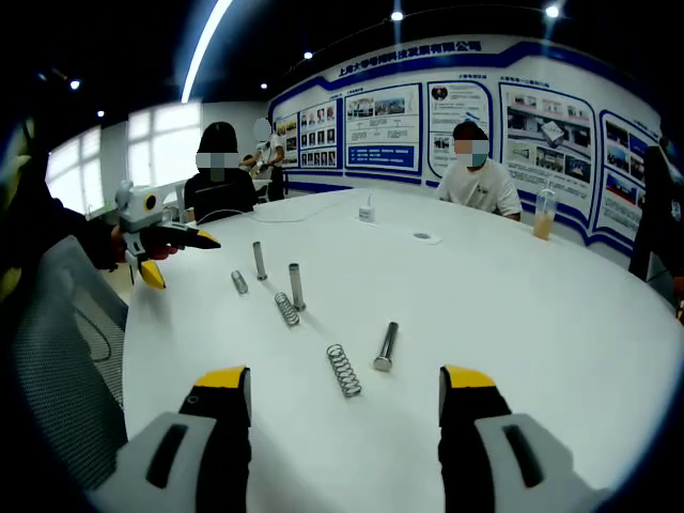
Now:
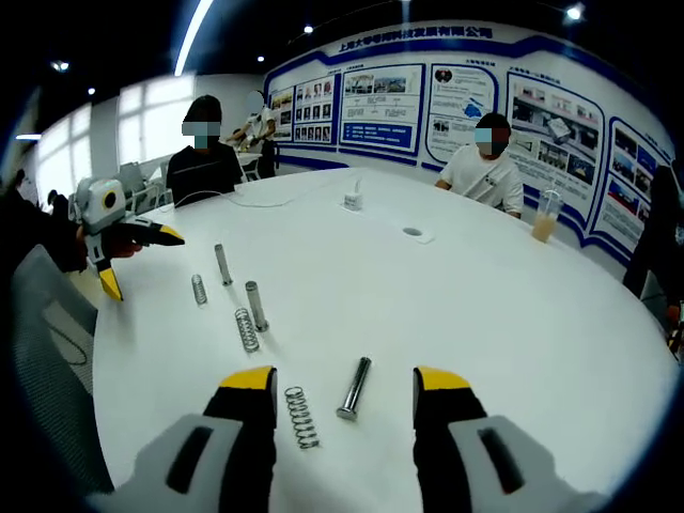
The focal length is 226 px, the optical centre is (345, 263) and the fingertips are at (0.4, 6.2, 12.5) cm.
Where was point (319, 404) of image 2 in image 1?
[358, 361]
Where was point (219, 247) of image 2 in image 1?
[257, 244]
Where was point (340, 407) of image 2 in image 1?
[377, 357]
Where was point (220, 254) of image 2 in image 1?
[257, 251]
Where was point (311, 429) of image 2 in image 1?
[354, 380]
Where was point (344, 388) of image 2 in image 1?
[379, 345]
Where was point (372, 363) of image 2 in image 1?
[400, 328]
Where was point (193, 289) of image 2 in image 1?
[234, 282]
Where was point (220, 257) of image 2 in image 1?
[257, 253]
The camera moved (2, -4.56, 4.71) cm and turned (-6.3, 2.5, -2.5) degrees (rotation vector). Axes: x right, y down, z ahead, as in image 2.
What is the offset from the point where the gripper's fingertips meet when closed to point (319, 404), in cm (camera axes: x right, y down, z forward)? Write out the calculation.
In image 1: (358, 361)
Lens distortion: too large to triangulate
Estimated depth ≈ 15.5 cm
Right of the camera ≈ -2.2 cm
Down from the camera ≈ 11.3 cm
Offset = (right, down, depth) − fingertips = (-2.2, 11.3, 15.5) − (0.4, 6.2, 12.5) = (-2.6, 5.1, 3.0) cm
Between the fingers? no
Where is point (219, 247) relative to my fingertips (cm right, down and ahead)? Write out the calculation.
In image 1: (257, 244)
Lens distortion: large, but it mostly cancels out here
Without the rotation = (257, 244) rotated by (6.3, -2.5, 2.5) degrees = (245, 214)
Parallax in y = 214 − 247 = -33 px
Pixels from centre = 214 − 263 = -49 px
Depth = (focal length × move down − pixels from centre × move ahead) / parallax = (226 × (-4.56) − (-49) × 4.71) / (-33) = (-1030.56 − (-230.79)) / (-33) = -799.77 / (-33) = 24.2 cm
Right of the camera ≈ -15.3 cm
Down from the camera ≈ -2.0 cm
Offset = (right, down, depth) − fingertips = (-15.3, -2.0, 24.2) − (0.4, 6.2, 12.5) = (-15.7, -8.2, 11.7) cm
Between the fingers? no
